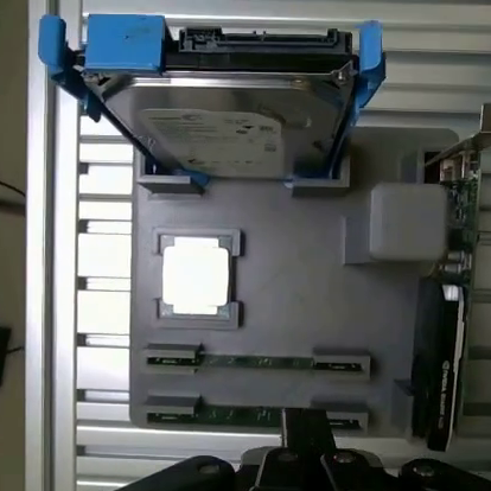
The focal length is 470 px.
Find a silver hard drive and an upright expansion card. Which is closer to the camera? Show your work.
Silver hard drive: pixel (209, 118), depth ≈ 19.6 cm
Upright expansion card: pixel (440, 356), depth ≈ 24.1 cm
Compare the depths: 19.6 < 24.1
Closer to the camera: silver hard drive
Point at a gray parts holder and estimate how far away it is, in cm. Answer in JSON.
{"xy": [292, 286], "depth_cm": 31.1}
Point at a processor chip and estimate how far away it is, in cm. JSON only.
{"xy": [197, 275], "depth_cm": 29.9}
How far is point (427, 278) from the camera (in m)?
0.263
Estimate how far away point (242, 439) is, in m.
0.326
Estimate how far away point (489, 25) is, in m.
0.309
